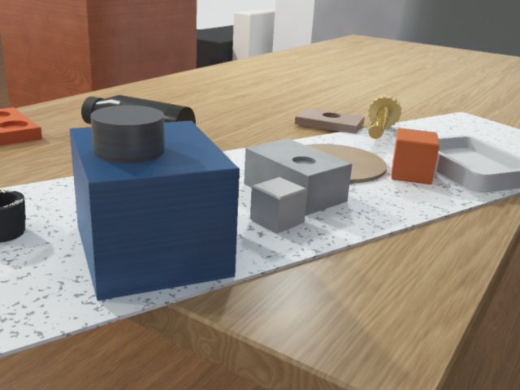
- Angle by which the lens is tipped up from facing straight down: 66 degrees
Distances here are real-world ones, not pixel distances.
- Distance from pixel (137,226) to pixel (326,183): 18.0 cm
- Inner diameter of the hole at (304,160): 2.0 cm
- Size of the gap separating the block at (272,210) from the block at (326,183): 1.1 cm
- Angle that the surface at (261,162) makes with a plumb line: 0 degrees
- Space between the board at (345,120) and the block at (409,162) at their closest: 10.0 cm
